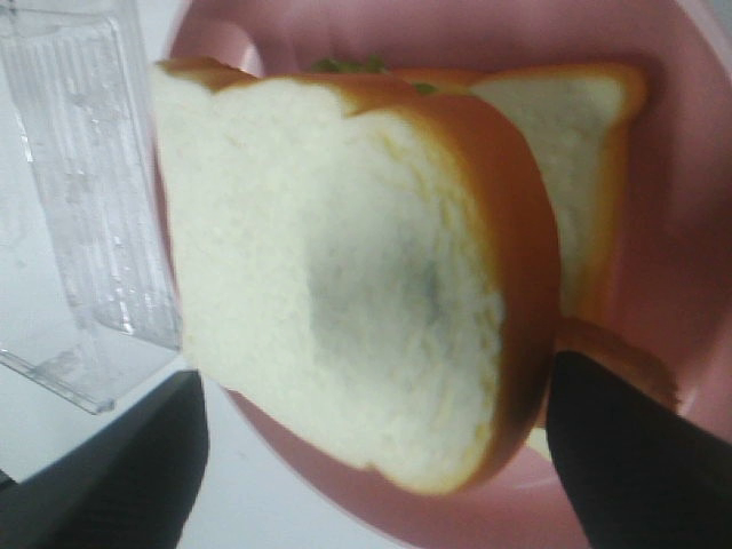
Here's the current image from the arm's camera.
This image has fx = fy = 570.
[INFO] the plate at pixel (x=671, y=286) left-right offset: right: 7 cm
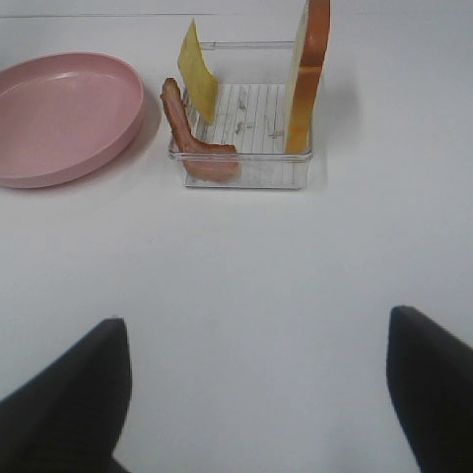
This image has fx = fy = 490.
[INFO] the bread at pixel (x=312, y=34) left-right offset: right: 5 cm
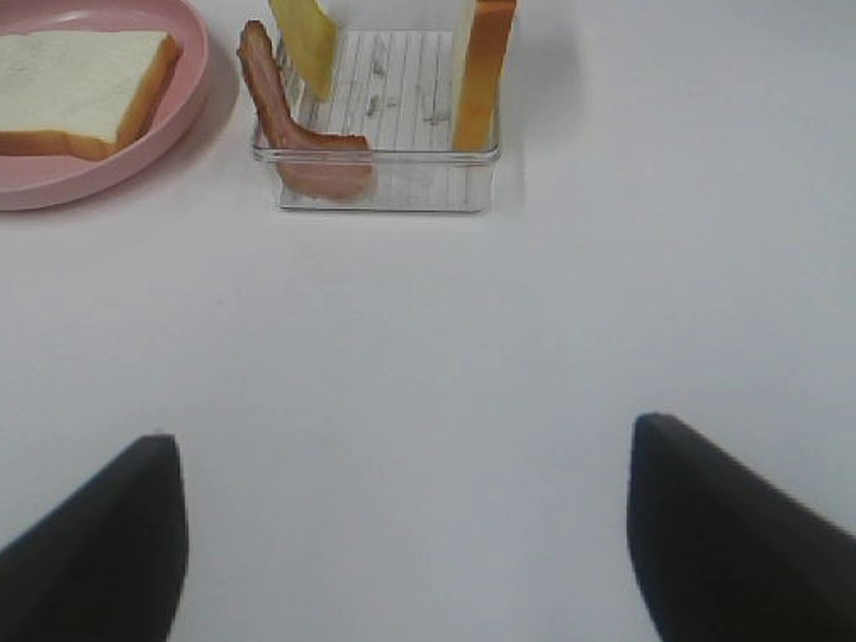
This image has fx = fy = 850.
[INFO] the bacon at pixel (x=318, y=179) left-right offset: left: 4 cm
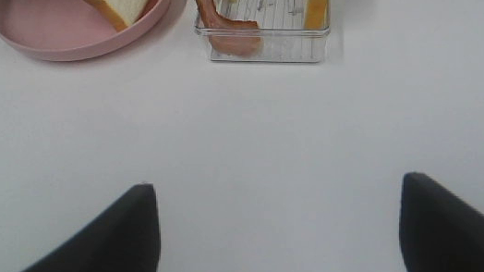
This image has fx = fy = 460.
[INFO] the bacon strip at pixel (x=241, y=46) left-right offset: left: 3 cm
